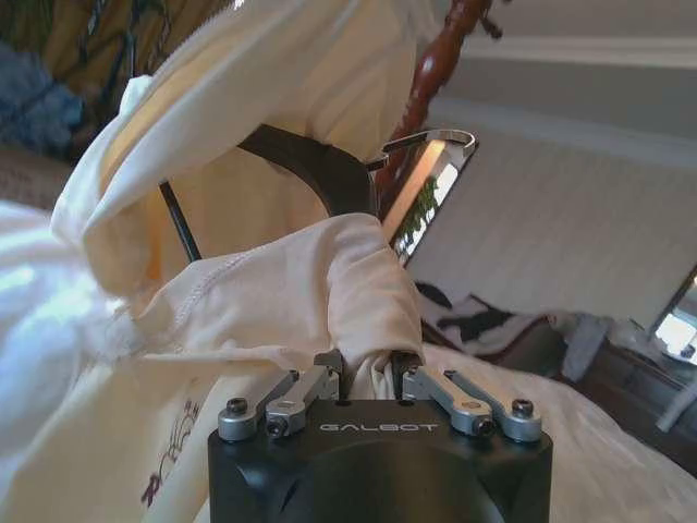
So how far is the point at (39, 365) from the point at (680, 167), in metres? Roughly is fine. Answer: That's roughly 4.13 m.
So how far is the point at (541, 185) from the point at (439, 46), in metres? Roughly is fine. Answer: That's roughly 3.49 m.
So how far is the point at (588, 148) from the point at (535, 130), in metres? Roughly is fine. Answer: That's roughly 0.62 m.
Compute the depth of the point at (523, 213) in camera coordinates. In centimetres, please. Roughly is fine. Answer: Close to 406 cm.
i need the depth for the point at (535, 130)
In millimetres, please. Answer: Maybe 4248 mm.
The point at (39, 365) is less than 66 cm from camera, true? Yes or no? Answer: yes
